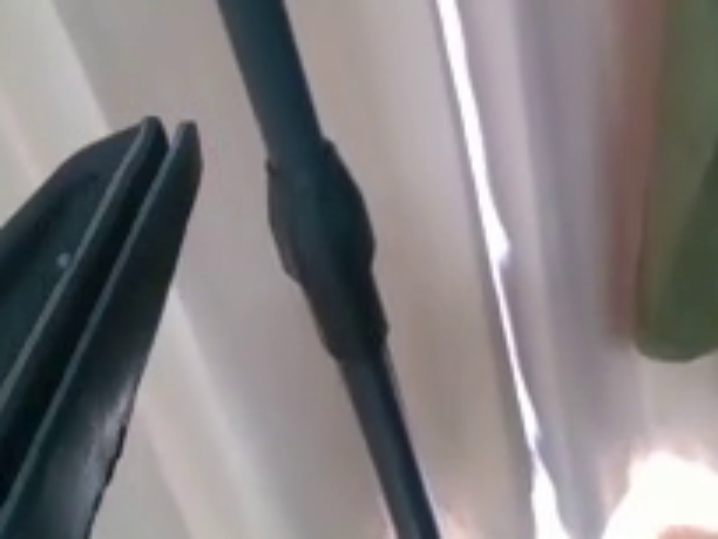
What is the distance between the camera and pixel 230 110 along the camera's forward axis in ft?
2.179

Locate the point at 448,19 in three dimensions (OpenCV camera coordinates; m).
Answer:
(0.051, -0.138, 0.621)

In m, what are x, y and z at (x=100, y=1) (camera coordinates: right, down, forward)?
(-0.129, -0.137, 0.599)

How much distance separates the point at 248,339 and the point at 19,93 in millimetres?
240

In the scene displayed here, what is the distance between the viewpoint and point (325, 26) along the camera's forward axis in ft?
2.012

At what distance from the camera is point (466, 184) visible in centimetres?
70.9

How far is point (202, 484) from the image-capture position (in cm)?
89.5

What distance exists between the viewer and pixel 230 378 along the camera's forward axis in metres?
0.812

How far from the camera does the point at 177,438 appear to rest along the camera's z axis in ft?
2.825

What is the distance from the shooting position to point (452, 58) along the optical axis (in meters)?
0.641

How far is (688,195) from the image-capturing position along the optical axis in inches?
23.19

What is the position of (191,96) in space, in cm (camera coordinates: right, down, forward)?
(-9.0, -9.7, 65.0)

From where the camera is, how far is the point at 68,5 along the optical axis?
59.7 centimetres
